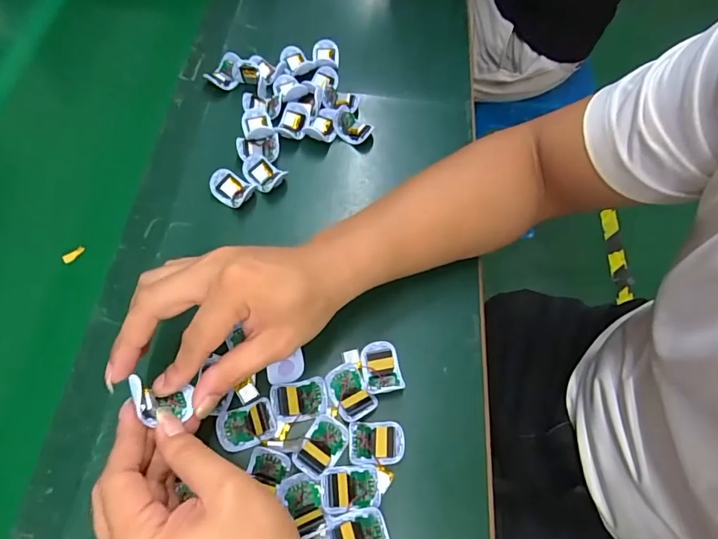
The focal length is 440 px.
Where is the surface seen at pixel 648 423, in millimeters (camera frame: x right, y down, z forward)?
(222, 118, 343)

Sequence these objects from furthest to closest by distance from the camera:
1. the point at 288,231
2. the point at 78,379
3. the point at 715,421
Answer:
1. the point at 288,231
2. the point at 78,379
3. the point at 715,421

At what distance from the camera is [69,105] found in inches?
50.13

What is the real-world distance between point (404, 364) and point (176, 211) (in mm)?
258

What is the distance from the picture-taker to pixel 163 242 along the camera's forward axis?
414 mm

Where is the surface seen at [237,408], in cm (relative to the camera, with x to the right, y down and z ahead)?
(-9.5, 10.8, 34.4)

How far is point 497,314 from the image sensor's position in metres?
0.547

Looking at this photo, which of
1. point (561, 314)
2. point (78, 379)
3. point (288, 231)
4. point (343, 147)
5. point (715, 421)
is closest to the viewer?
point (715, 421)

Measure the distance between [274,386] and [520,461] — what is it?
30.0 centimetres

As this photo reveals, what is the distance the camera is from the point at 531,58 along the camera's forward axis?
2.561 ft

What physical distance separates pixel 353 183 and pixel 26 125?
1.260 m

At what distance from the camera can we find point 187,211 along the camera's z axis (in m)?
0.425

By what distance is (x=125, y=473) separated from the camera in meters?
0.228

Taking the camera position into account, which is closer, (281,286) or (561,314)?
(281,286)

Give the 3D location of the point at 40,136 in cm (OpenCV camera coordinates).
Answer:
(-92.1, -38.5, 128.0)

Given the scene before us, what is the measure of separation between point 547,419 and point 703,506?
0.705ft

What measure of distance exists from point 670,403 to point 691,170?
0.518 ft

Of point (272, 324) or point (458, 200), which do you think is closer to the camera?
point (272, 324)

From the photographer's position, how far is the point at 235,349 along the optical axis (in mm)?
284

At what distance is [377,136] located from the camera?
0.480 metres

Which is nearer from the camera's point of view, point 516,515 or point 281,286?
point 281,286

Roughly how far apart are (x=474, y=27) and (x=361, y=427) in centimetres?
73.3

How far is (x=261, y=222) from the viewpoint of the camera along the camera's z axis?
0.433 meters
